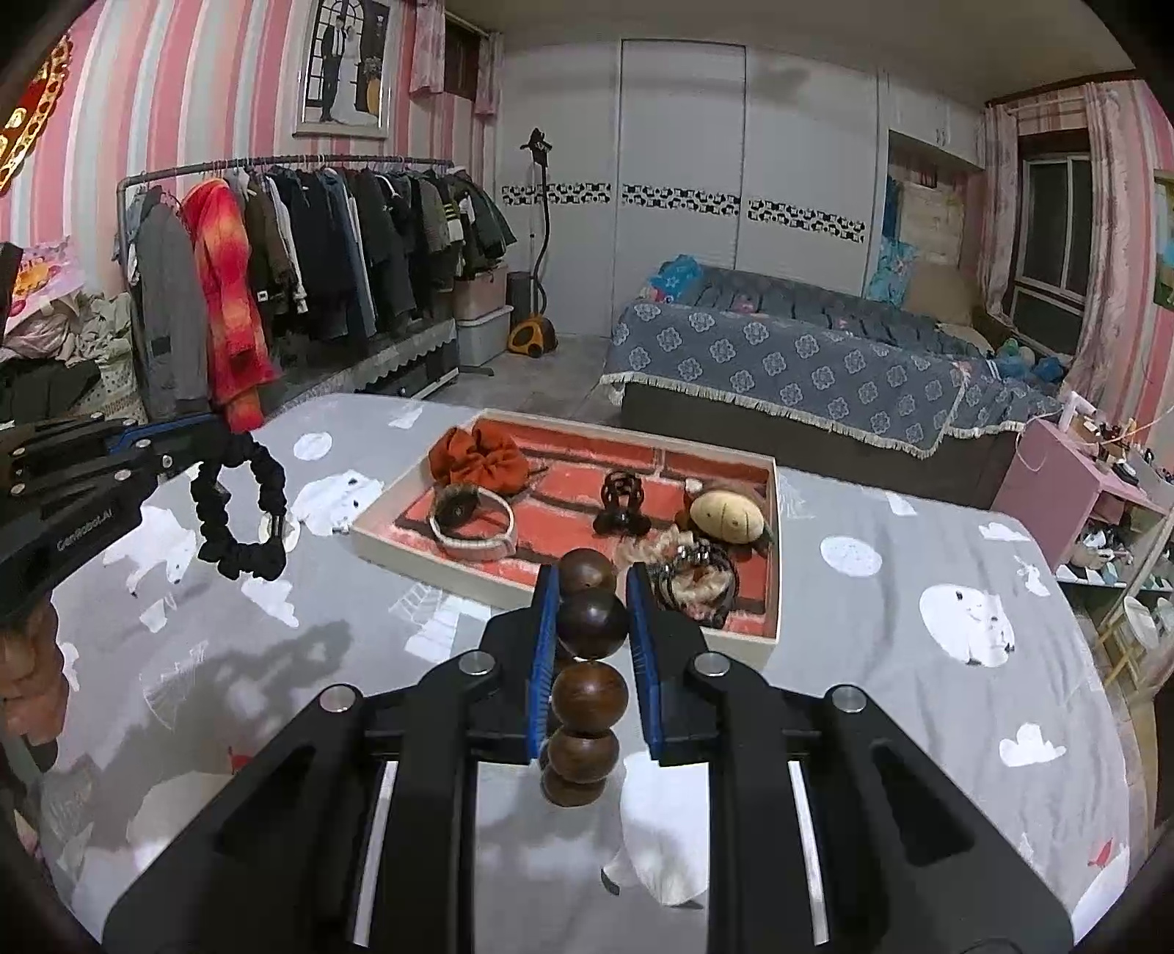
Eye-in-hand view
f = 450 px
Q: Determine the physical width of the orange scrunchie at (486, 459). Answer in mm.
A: 89 mm
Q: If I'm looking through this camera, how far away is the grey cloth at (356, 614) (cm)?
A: 29.1 cm
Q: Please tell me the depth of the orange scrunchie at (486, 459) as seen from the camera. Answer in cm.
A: 41.1 cm
